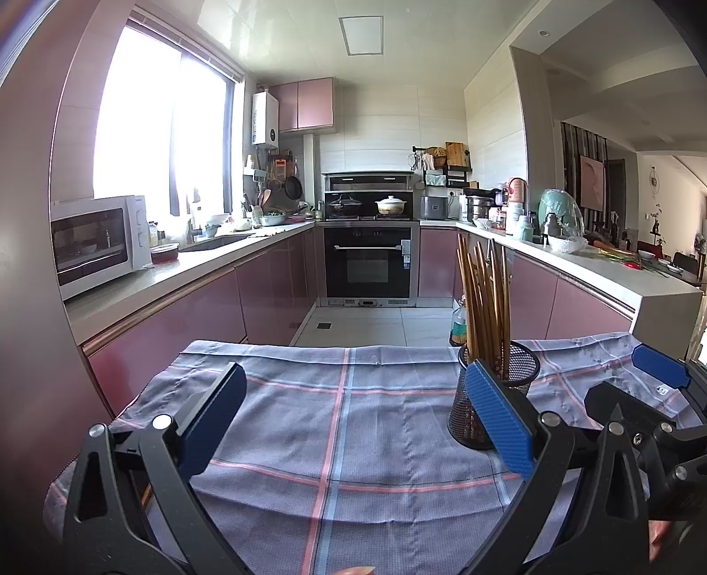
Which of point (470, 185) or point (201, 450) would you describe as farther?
point (470, 185)

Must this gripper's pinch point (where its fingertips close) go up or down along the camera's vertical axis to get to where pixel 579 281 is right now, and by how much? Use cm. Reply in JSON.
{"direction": "up", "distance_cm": 5.0}

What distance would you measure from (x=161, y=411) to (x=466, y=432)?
37.9 centimetres

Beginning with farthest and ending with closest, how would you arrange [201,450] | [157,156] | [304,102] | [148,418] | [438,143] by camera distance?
1. [438,143]
2. [304,102]
3. [157,156]
4. [148,418]
5. [201,450]

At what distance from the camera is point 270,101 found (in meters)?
2.030

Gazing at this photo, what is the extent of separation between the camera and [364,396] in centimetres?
33.6

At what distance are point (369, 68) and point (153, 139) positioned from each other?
195.8 cm

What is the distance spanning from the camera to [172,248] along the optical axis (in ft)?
2.796

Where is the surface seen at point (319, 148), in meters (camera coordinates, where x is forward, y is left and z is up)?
(2.586, 0.384, 1.444)

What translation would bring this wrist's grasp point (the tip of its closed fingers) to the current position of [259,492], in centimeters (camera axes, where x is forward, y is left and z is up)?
(5.7, 9.0, -15.6)

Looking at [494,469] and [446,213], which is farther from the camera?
[446,213]

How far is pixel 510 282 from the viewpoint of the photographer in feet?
4.096

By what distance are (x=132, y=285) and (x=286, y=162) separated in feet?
7.732

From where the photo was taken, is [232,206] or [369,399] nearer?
[369,399]

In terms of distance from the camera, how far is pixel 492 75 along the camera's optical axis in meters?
1.508

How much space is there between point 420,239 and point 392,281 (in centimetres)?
44.7

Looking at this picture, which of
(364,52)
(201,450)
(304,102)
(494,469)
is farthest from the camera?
(304,102)

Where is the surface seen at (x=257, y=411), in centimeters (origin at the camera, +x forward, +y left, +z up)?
(29.9, 12.2, -15.6)

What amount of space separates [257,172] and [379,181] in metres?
1.187

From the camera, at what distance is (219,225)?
1601mm

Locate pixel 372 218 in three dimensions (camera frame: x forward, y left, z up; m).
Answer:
(2.311, -0.146, 0.584)

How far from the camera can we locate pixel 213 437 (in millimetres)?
76

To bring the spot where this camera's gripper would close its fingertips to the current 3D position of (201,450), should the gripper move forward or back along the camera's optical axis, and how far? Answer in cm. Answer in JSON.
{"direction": "back", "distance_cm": 6.5}

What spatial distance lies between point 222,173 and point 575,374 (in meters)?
2.457

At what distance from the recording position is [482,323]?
280 millimetres

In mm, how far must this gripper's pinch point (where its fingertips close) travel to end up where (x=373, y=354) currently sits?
303

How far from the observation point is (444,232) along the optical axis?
7.236ft
